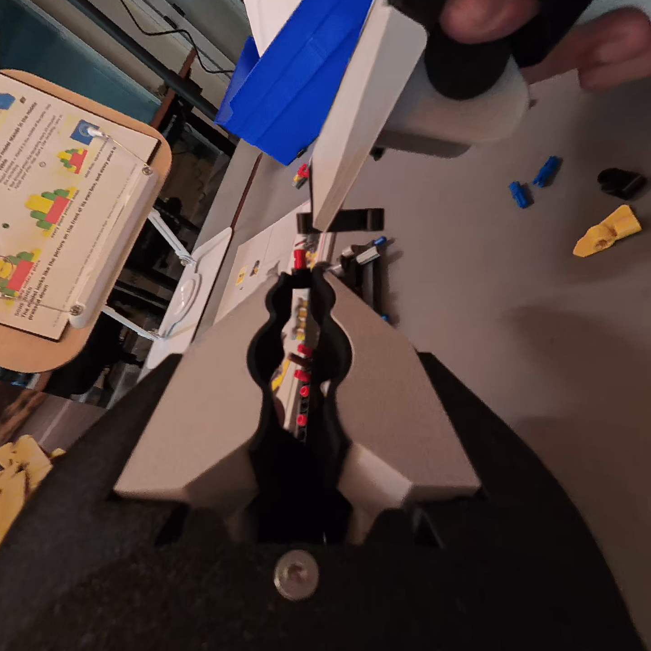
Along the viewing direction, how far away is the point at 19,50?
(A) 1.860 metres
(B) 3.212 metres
B
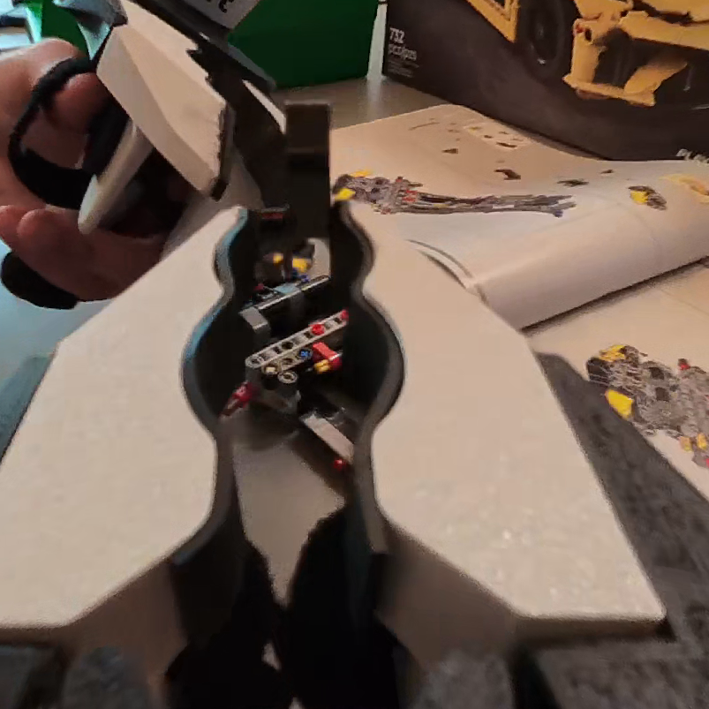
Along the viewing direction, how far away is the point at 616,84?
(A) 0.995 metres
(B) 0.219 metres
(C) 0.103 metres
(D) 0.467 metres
D
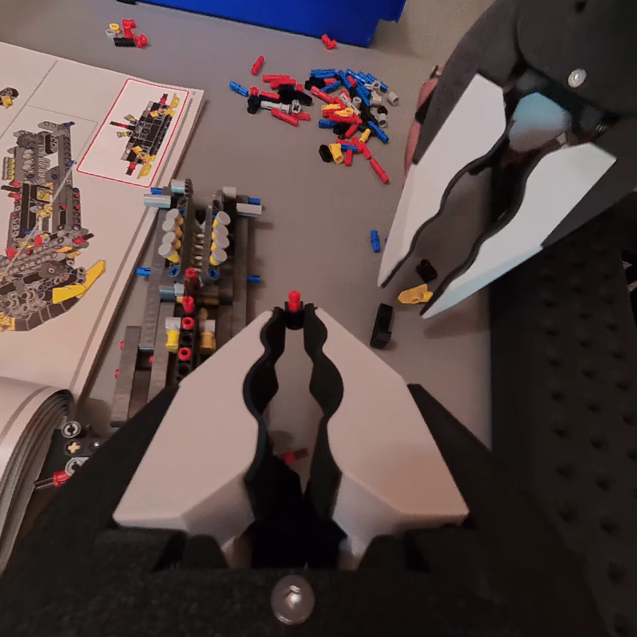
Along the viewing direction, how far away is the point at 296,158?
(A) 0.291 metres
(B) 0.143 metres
A
